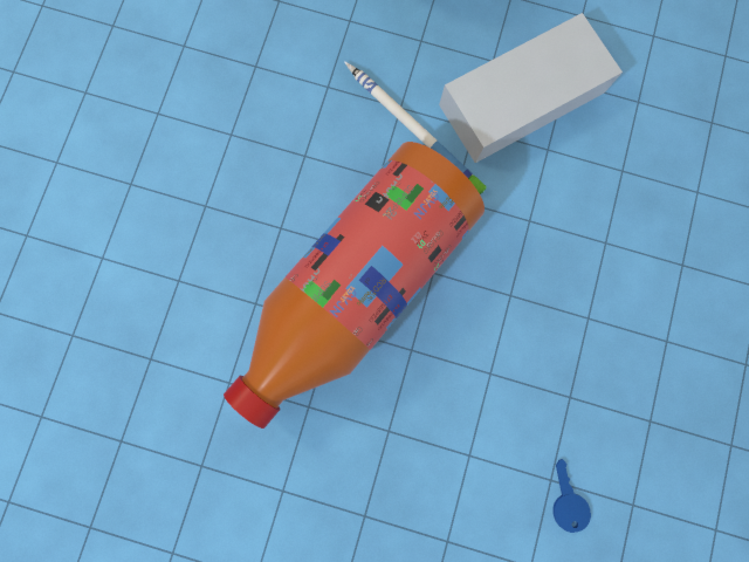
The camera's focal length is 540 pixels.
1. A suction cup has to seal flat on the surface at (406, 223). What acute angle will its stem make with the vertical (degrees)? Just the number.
8
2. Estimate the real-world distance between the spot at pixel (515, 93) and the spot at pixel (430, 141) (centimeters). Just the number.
6.1
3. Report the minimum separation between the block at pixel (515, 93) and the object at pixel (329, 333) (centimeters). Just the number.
3.6
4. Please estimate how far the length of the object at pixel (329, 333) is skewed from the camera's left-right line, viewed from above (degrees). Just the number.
50
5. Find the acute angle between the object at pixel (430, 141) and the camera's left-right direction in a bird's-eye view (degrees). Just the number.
45
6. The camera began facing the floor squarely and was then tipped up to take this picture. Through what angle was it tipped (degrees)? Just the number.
9
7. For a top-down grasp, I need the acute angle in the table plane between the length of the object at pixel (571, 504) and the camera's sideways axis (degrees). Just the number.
72
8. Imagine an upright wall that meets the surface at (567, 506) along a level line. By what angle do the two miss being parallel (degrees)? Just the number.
90
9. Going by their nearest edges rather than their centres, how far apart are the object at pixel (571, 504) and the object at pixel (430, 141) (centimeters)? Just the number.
17.4
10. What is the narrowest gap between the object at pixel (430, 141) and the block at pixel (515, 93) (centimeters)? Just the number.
0.8
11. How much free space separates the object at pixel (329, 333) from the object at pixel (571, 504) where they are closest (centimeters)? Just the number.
13.4
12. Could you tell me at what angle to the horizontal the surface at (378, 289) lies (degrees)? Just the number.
29
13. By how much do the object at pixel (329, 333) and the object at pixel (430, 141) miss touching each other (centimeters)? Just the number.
2.0
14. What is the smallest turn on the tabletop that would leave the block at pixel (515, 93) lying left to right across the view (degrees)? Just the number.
29
